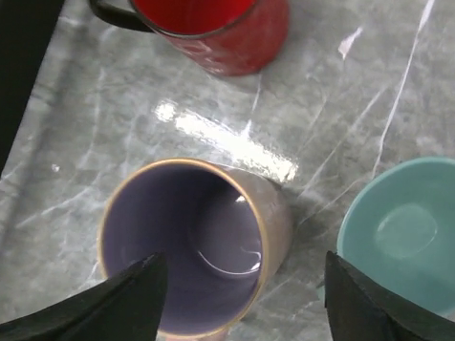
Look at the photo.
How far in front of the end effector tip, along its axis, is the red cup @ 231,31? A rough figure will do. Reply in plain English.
The forward distance from the fingertips along the tool axis to the red cup @ 231,31 is 12 centimeters.

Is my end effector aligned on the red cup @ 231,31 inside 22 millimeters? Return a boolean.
false

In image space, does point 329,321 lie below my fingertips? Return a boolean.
True.

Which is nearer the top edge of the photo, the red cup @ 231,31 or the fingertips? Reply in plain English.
The red cup @ 231,31 is closer to the top edge than the fingertips.

